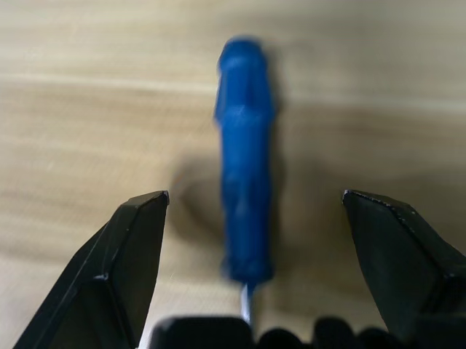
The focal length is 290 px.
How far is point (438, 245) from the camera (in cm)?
6.5
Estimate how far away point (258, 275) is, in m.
0.093
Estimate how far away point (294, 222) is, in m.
0.107
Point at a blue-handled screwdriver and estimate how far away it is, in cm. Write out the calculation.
Location: (245, 112)
Endpoints: (221, 181), (270, 181)
Size in pixels = 270 − 221 = 49 px
Real size ≈ 1.7 cm
Distance from the camera = focal length × real size / size in pixels = 290 × 1.7 / 49 = 10.1 cm
